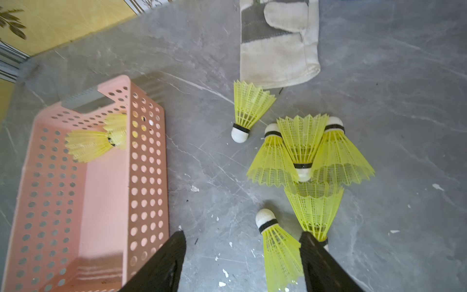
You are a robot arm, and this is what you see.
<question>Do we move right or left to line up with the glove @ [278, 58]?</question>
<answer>Right</answer>
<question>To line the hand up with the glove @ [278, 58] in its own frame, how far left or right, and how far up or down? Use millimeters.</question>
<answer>Right: 64 millimeters / up: 89 millimeters</answer>
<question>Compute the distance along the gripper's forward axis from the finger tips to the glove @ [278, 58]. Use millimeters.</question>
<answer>Around 246 millimeters</answer>
